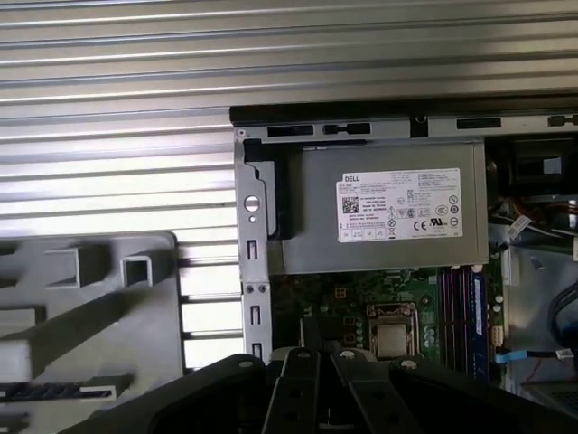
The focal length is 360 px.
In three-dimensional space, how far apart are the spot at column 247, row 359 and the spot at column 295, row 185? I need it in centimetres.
12.7 cm
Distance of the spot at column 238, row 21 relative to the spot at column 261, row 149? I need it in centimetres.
23.5 cm
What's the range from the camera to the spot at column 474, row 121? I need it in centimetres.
21.0 cm
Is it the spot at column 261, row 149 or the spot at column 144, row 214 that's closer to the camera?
the spot at column 261, row 149
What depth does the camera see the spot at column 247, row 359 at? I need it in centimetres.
11.2 cm
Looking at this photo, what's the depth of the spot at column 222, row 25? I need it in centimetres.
37.1 cm
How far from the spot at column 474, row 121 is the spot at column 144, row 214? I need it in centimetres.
31.7 cm
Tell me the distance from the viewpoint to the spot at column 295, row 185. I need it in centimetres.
22.0 cm
